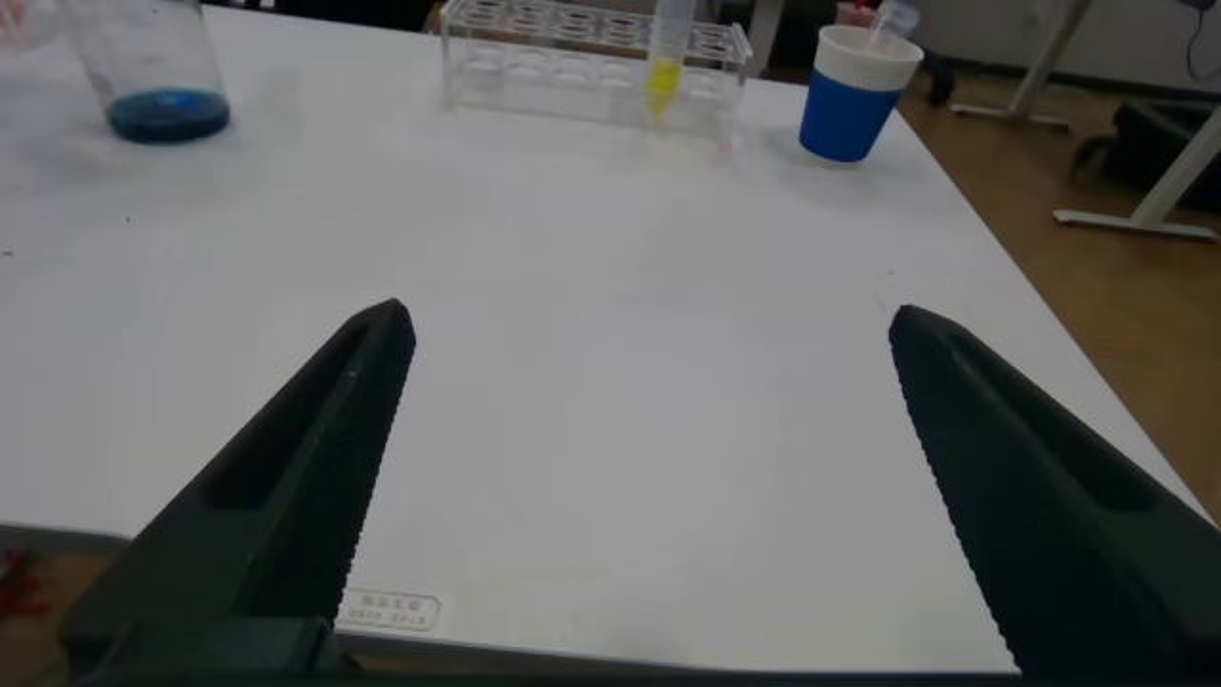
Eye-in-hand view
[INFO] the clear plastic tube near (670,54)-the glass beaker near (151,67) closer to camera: the glass beaker
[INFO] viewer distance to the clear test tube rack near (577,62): 55.5 cm
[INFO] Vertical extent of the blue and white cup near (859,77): 9.3 cm
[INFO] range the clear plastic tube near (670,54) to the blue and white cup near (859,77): 14.2 cm
